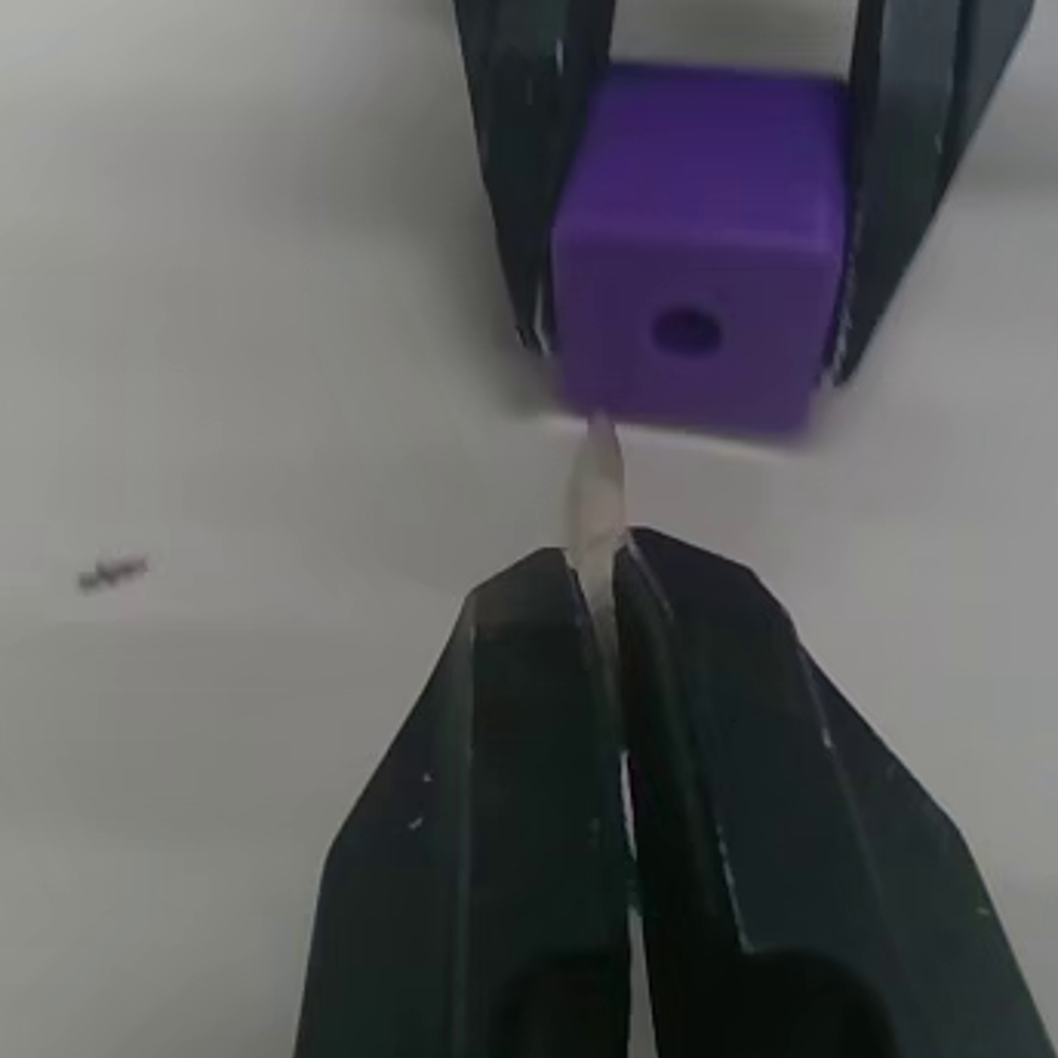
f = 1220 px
* **the purple cube grasp width:** 29mm
